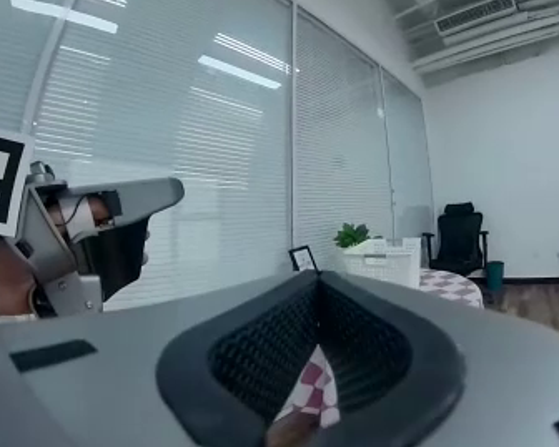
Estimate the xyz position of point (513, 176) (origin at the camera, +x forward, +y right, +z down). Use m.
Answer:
(2.034, 2.557, -0.358)

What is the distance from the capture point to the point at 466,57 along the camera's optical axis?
193.8cm

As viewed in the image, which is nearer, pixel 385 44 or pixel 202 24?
pixel 202 24

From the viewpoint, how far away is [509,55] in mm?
1746

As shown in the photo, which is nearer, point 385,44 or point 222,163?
point 222,163

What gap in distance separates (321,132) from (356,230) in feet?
2.02

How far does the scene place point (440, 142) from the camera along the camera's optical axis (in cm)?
260.7

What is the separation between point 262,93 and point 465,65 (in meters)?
2.97

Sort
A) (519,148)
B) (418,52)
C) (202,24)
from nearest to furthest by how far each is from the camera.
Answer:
(202,24)
(519,148)
(418,52)

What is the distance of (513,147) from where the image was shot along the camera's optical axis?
1975 mm

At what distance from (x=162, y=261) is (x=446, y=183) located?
3.02 metres

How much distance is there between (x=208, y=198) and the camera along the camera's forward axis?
3.376 ft

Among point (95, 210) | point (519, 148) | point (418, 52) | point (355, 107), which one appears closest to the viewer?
point (95, 210)

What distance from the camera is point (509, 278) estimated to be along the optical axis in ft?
7.17

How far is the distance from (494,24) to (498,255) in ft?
8.55

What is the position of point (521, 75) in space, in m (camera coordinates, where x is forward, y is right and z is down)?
(1.709, 2.770, -1.540)

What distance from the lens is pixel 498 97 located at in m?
1.98

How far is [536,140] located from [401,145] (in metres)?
1.65

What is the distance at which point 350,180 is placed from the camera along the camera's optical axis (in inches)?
62.49

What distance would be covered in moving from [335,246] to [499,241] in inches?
88.64

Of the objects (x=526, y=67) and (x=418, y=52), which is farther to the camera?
(x=418, y=52)

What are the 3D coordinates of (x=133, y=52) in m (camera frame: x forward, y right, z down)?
(0.775, -0.595, -0.607)

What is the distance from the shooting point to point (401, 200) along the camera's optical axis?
81.97 inches
